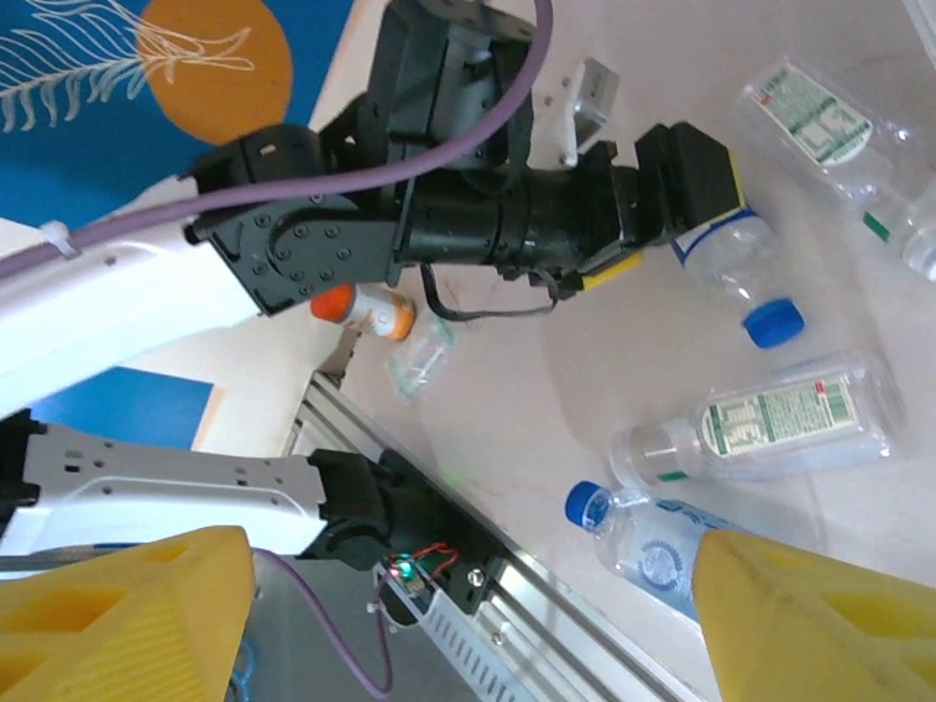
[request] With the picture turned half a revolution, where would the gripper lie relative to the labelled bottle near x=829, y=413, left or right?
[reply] right
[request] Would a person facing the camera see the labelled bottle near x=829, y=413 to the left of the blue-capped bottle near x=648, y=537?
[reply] yes
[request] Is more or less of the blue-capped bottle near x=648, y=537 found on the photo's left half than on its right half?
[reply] less
